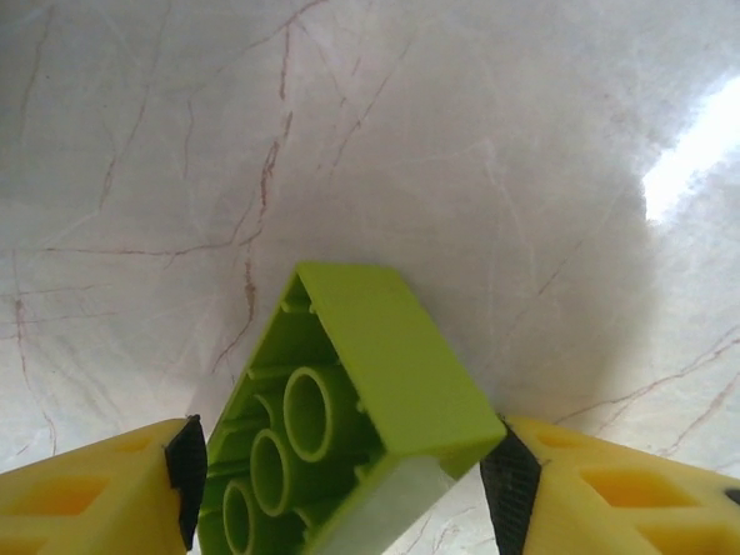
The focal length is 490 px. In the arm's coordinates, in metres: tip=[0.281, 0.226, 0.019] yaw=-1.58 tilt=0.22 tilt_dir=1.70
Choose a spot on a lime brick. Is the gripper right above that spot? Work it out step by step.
Lime brick: at (365, 406)
Where the gripper would land: (342, 441)
Offset right in the picture ~ 0.007 m
Offset up in the picture ~ 0.030 m
Picture right, in the arm's axes = (cos(yaw), sin(yaw)) = (cos(-1.58), sin(-1.58)) = (-0.009, -1.000)
Picture up, in the arm's axes = (-sin(yaw), cos(yaw)) = (1.000, -0.009)
Move = offset right * picture right + offset up * picture up = 0.007 * (-0.009, -1.000) + 0.030 * (1.000, -0.009) = (0.030, -0.007) m
Goal = tip + move = (0.281, 0.226) + (0.030, -0.007) = (0.311, 0.219) m
Distance to move = sqrt(0.030**2 + (-0.007)**2) = 0.031 m
Lined up (within 0.02 m)? 0.031 >= 0.02, so no
